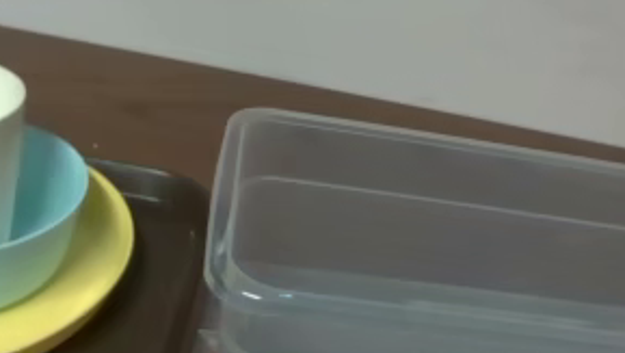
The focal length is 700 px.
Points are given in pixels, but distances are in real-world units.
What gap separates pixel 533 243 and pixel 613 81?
29.7 centimetres

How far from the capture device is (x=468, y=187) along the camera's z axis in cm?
34.4

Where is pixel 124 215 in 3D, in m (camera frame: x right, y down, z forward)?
(-0.098, 0.020, 0.368)

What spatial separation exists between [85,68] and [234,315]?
39.5cm

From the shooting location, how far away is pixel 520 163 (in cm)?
33.7

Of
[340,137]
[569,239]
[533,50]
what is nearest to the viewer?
[340,137]

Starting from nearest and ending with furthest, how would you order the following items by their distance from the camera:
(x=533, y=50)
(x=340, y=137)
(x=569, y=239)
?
(x=340, y=137)
(x=569, y=239)
(x=533, y=50)

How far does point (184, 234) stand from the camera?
39.6 centimetres

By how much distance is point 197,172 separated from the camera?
0.460 m

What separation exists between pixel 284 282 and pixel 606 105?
385 millimetres

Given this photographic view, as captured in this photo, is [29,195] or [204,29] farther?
[204,29]

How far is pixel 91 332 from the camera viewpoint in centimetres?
32.1

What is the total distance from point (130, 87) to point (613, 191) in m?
0.362

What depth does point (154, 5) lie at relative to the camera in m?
0.588

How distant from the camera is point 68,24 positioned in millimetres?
600

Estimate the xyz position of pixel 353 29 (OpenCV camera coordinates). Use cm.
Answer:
(3.5, -12.3, 58.8)

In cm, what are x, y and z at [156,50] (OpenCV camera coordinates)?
(-13.3, -10.8, 60.7)

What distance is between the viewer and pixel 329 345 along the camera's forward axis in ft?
0.738

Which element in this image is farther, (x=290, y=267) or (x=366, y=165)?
(x=290, y=267)

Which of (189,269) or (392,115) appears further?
(392,115)

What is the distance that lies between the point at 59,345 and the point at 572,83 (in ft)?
1.541

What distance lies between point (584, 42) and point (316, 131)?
356 mm

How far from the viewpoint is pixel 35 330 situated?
1.021 ft
